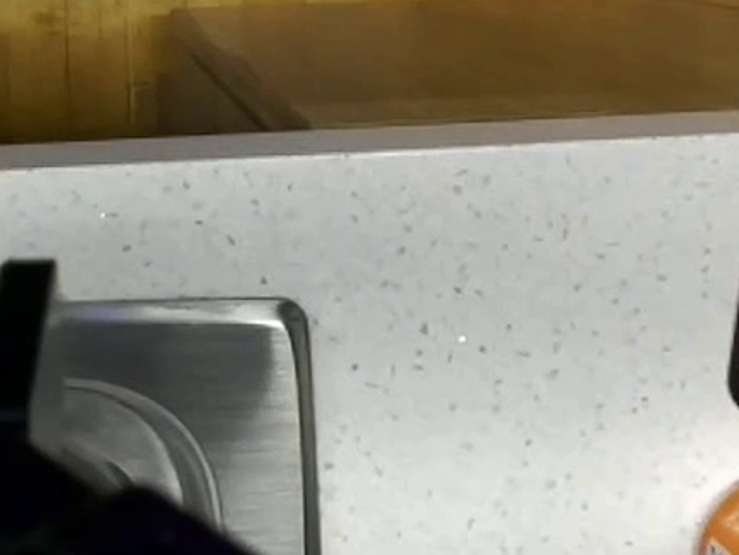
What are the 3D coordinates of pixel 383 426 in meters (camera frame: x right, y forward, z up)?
(0.003, 0.412, -0.047)

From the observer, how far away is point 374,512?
42.0 centimetres

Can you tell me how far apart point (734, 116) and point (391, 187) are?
0.12 metres

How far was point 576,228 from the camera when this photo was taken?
41.1 centimetres

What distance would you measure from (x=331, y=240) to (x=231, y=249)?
0.102 ft

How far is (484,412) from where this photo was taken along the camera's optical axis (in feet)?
1.38

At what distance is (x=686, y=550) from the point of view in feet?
1.49

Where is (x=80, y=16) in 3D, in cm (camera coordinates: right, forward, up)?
(-27.8, 118.4, 25.2)

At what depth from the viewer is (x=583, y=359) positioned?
424mm

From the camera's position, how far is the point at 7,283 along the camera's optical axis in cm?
14.4

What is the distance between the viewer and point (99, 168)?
365mm

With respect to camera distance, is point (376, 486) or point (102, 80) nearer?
point (376, 486)

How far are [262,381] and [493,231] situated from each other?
0.09 meters

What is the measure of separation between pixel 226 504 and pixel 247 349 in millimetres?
51

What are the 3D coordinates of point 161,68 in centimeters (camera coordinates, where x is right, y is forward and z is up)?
(-20.4, 122.2, 20.6)

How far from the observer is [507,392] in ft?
1.38

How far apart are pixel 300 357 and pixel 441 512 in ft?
0.25

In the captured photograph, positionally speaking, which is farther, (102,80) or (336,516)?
(102,80)

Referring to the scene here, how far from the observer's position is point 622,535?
17.60 inches

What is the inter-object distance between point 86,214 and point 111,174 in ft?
0.04
